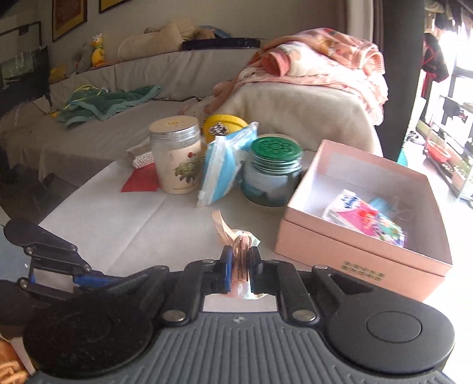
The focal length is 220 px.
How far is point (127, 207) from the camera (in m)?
0.30
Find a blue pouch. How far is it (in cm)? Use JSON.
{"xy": [223, 168], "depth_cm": 27.0}
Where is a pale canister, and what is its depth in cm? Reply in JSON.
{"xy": [177, 159], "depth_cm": 28.6}
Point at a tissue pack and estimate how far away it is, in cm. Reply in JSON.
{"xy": [363, 218], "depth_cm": 23.4}
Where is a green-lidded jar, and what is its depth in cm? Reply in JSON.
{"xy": [273, 174], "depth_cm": 25.5}
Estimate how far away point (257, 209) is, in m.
0.30
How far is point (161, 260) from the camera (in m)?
0.23
